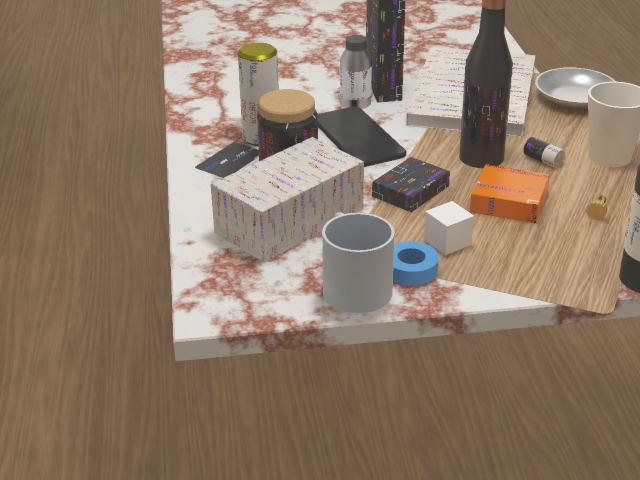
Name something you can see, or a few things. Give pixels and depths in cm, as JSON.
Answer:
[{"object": "bottle", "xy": [486, 91], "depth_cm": 134.9}]

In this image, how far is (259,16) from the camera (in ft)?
6.136

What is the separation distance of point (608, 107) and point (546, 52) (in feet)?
7.465

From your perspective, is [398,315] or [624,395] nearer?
[398,315]

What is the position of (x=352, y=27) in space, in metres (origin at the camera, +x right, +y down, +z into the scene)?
(0.056, -0.363, 1.823)

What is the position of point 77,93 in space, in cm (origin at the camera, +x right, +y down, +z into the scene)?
(-75.7, -45.7, 332.9)

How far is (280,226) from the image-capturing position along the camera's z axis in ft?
4.026

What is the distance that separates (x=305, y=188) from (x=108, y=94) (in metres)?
2.216

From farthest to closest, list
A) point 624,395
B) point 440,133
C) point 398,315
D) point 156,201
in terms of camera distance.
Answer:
point 156,201
point 624,395
point 440,133
point 398,315

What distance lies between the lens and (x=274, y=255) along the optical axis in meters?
1.240

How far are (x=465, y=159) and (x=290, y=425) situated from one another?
2.762 ft

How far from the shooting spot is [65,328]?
2.334 m

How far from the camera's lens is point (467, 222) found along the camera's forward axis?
1.235m

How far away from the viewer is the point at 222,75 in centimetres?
166.6

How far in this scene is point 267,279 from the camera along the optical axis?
1205 millimetres

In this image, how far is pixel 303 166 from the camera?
1280 millimetres

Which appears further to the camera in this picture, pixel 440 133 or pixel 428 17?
pixel 428 17

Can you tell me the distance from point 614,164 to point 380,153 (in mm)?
308
